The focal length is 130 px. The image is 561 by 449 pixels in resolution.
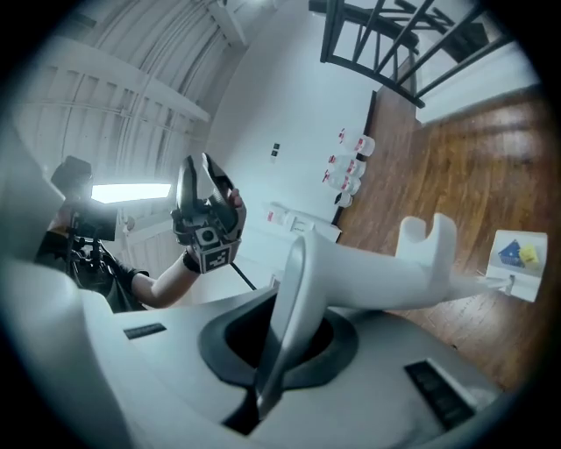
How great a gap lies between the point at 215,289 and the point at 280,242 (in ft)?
6.688

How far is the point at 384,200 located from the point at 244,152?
203.5cm

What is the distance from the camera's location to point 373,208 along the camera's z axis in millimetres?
1214

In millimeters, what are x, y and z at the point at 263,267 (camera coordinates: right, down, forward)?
(-342, 831, 2406)

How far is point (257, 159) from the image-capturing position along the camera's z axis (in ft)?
6.480

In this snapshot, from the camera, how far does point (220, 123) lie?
6.045 ft

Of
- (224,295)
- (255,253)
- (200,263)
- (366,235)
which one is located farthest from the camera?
(224,295)

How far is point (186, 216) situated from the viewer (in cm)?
18.5

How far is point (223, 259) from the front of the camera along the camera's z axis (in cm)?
21.6

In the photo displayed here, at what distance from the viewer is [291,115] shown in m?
1.741

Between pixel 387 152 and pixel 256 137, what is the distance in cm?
183.0

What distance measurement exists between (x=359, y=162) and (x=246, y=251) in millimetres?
2286

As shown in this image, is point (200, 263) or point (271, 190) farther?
point (271, 190)

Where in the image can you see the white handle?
(376,272)

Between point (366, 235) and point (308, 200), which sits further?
point (308, 200)

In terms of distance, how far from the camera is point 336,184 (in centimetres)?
174.6

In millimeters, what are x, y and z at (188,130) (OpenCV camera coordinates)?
(-1626, -1634, 1771)

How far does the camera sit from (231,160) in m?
2.008
